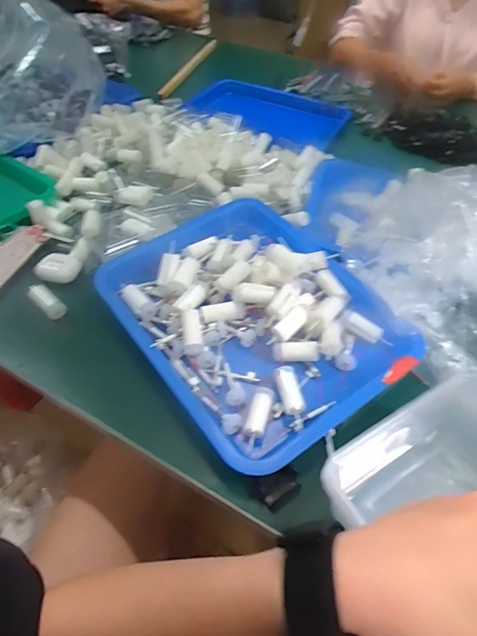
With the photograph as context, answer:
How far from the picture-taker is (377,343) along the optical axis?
0.460m

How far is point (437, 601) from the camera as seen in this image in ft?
0.459

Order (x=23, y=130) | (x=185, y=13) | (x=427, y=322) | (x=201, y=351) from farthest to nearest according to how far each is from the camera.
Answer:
(x=185, y=13), (x=23, y=130), (x=427, y=322), (x=201, y=351)

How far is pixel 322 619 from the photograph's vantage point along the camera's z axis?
145mm

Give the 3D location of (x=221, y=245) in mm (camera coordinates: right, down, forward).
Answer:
(-22, -96, 528)

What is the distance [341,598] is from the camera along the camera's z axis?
0.474ft

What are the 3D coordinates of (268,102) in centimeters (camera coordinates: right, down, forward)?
(7.1, -50.5, 93.6)

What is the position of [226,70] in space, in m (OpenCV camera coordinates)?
(-0.034, -0.675, 1.092)

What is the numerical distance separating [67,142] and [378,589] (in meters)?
0.740

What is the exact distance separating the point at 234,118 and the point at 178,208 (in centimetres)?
19.0

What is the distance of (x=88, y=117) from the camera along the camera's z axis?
73.9cm

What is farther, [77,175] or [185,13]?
[185,13]

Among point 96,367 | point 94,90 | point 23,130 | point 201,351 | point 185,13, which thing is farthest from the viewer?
point 185,13

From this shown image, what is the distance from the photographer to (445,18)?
3.564 feet

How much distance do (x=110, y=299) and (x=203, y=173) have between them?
26.1 cm

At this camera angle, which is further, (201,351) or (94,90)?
(94,90)

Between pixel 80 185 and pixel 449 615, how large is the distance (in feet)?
2.166

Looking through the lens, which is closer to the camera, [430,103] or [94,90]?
[94,90]

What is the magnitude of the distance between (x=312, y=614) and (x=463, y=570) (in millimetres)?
58

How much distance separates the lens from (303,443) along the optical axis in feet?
1.194

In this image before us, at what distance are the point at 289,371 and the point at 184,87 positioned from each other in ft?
2.879

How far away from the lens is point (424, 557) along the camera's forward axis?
0.495 ft

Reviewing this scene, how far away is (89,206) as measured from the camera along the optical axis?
1.991ft
